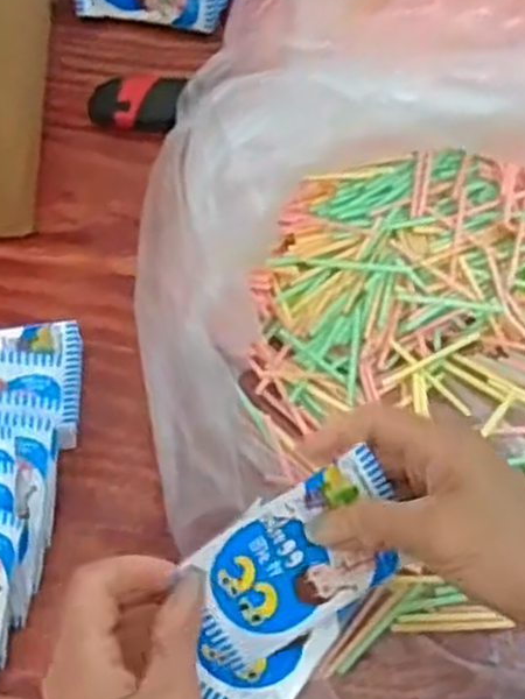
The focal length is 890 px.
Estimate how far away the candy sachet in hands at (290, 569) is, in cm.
40.2
